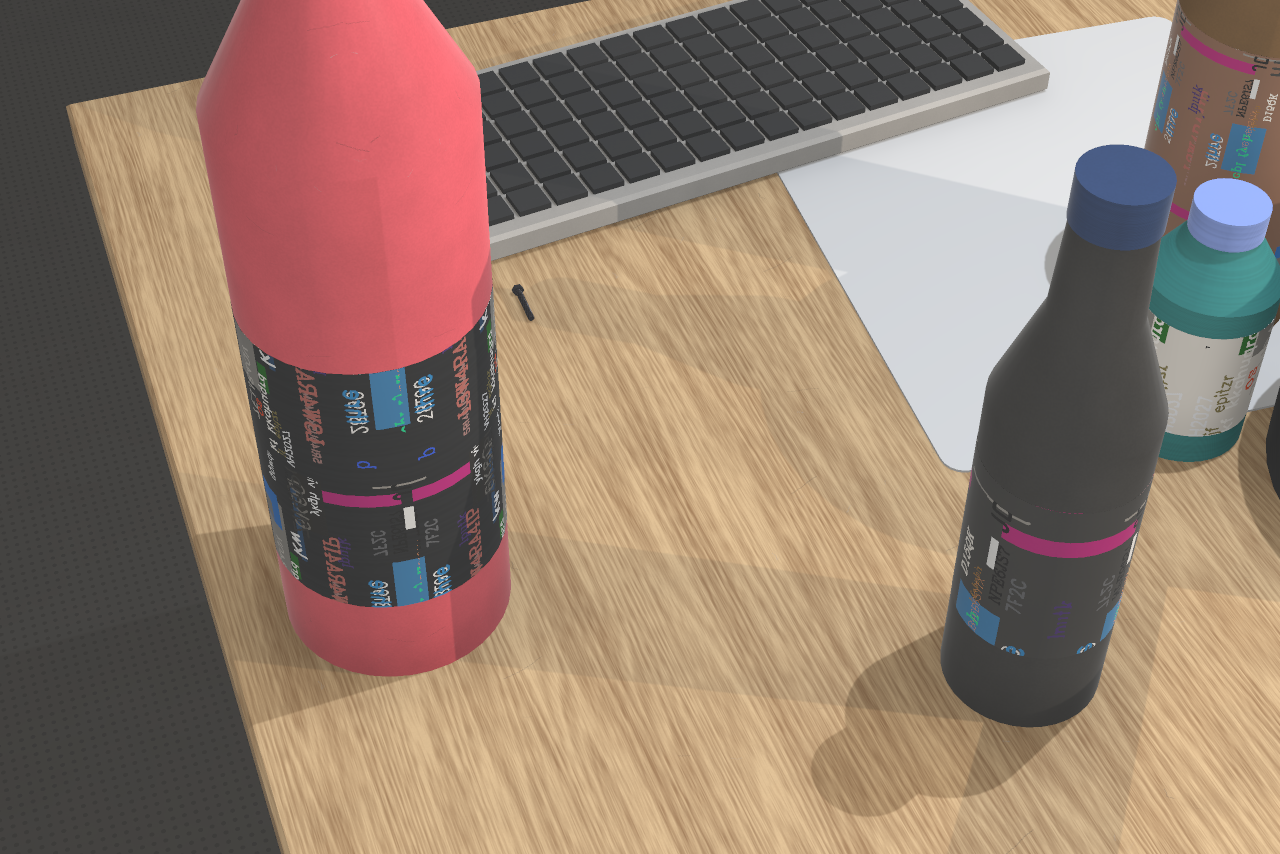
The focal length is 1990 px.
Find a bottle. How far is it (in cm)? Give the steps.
Pixel: (1064, 459)
Edges: (981, 413), (1157, 456)
Size in the image = sqrt((1157 - 981)**2 + (456 - 413)**2) = 181 px
Actual size ~ 5.8 cm
Distance from the camera = focal length * actual size / size in the image = 1990 * 5.8 / 181 = 63.8 cm
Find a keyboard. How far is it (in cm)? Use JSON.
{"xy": [725, 104], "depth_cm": 98.5}
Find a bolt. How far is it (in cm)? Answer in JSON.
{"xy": [523, 301], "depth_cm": 90.0}
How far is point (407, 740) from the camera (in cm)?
72.9
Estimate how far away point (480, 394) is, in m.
0.682
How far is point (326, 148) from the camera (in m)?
0.585
